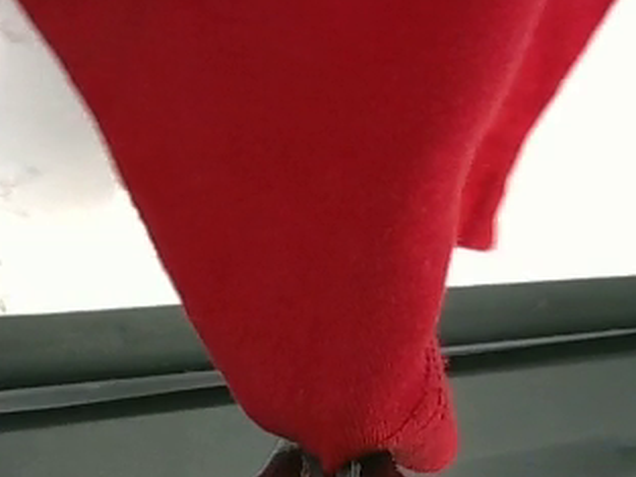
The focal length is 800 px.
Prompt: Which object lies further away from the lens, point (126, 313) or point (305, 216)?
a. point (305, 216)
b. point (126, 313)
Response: b. point (126, 313)

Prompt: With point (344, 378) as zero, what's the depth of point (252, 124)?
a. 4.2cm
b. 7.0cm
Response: a. 4.2cm

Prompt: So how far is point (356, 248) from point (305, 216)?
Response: 1.3cm

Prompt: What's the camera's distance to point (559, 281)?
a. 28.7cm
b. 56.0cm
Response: a. 28.7cm

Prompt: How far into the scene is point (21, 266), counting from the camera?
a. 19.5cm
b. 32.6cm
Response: a. 19.5cm

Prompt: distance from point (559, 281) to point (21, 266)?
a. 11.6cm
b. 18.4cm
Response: b. 18.4cm

